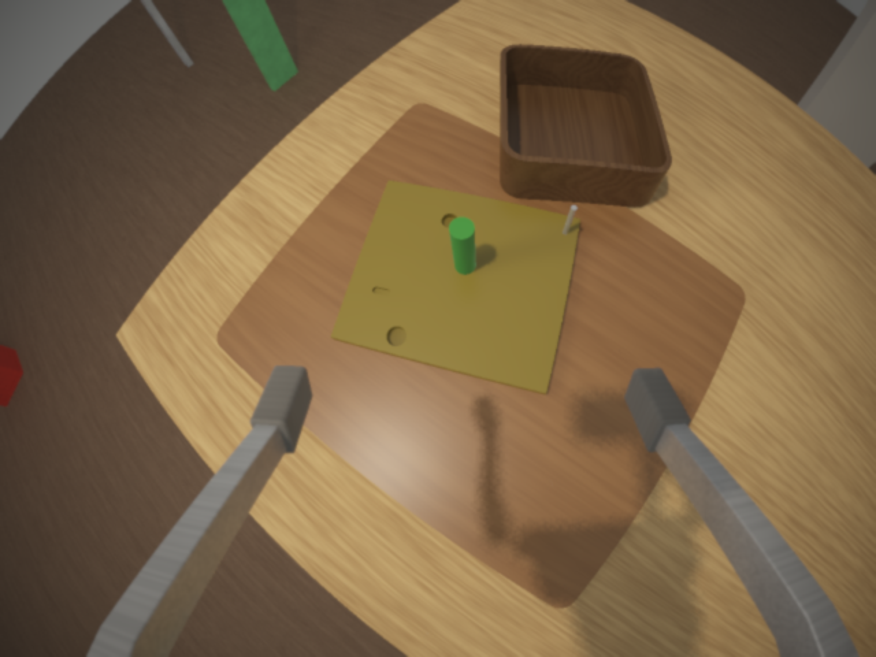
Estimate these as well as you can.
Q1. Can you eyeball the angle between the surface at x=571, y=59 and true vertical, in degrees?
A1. 0 deg

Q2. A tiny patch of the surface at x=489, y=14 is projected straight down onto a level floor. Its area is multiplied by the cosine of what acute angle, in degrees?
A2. 0 deg

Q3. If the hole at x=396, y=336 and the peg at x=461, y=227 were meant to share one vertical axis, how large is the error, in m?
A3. 0.077 m

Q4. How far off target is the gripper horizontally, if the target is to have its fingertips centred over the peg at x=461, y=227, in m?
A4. 0.121 m

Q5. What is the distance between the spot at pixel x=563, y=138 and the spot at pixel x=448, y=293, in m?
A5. 0.190 m

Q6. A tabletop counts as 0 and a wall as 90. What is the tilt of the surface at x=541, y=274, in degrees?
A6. 0 deg

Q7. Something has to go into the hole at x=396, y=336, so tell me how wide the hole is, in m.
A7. 0.016 m

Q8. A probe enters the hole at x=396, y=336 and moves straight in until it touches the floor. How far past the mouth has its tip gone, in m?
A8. 0.007 m

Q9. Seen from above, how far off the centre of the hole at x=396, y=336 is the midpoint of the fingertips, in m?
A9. 0.088 m

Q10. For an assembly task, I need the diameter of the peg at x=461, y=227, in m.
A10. 0.017 m

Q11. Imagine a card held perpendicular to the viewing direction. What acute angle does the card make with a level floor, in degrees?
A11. 17 deg

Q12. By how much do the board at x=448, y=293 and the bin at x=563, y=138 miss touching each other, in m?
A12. 0.011 m

